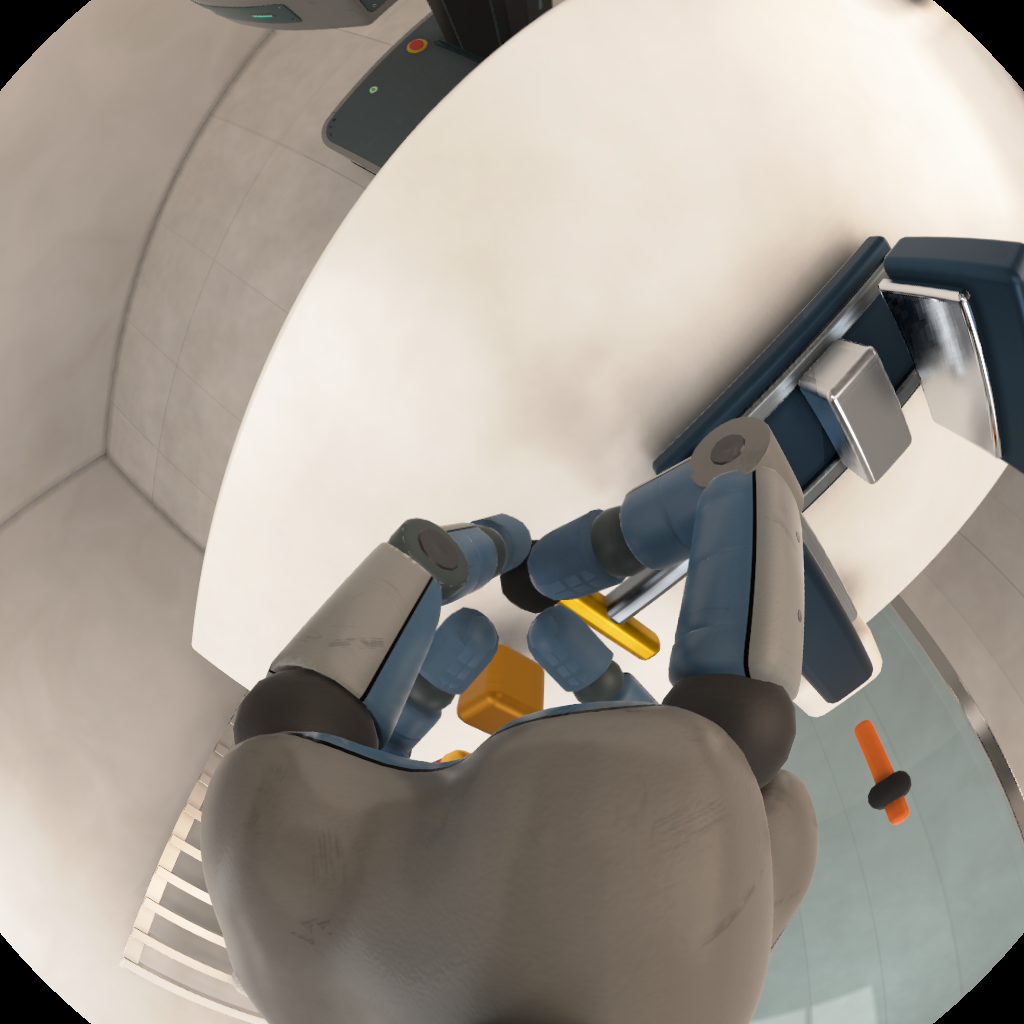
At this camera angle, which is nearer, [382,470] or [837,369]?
[837,369]

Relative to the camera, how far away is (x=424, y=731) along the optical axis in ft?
0.403

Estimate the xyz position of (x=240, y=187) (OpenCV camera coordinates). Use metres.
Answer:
(-0.883, -1.055, 0.774)

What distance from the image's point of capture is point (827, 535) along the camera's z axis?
0.248 meters

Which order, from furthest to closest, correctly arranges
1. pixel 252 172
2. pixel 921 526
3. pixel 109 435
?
pixel 109 435
pixel 252 172
pixel 921 526

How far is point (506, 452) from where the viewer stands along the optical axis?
0.791ft

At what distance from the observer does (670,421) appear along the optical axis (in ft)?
0.728

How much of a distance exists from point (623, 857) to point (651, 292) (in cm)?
23.0

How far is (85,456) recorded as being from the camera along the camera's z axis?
3.789ft

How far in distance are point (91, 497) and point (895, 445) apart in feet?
7.993

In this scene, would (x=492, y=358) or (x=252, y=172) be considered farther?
(x=252, y=172)

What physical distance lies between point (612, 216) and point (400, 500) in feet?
0.720

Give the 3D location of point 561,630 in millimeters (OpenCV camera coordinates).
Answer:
(16, 38, 123)

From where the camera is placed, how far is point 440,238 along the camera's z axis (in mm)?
181

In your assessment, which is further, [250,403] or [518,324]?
[250,403]

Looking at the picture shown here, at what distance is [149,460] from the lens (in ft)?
4.296

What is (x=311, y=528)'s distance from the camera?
0.283 meters

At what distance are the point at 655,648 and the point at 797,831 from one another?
148 millimetres

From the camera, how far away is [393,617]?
2.64 inches

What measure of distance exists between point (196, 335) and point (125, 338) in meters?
0.527

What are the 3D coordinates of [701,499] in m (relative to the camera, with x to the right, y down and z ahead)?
(0.038, -0.003, 0.074)

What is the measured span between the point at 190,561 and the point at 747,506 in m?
2.087

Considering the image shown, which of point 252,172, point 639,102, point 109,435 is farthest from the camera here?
point 109,435
